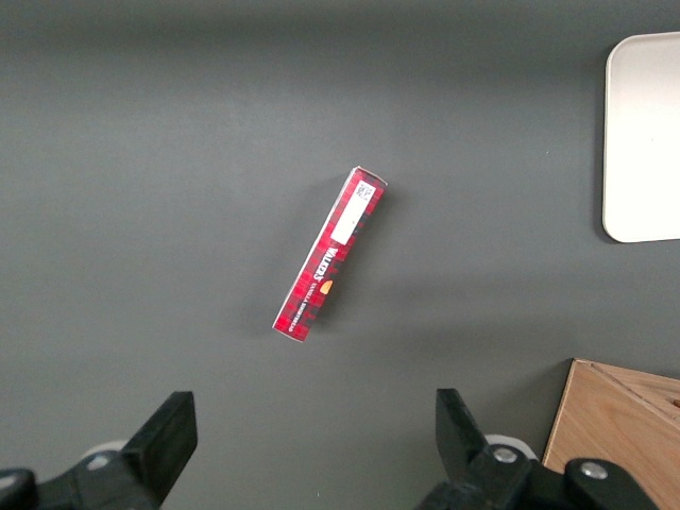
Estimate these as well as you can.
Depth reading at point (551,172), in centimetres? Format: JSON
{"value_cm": 55.1}
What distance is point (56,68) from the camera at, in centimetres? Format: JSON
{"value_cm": 52.2}
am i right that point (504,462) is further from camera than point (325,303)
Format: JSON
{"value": false}
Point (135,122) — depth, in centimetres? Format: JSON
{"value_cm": 53.5}
